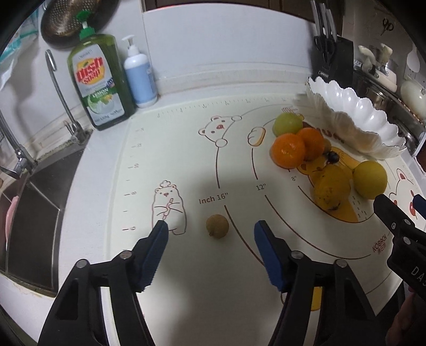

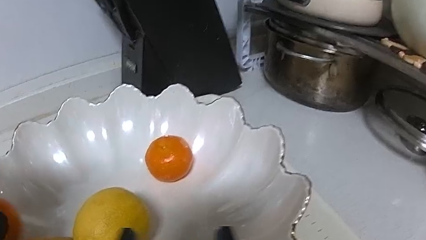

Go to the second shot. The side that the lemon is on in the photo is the left.
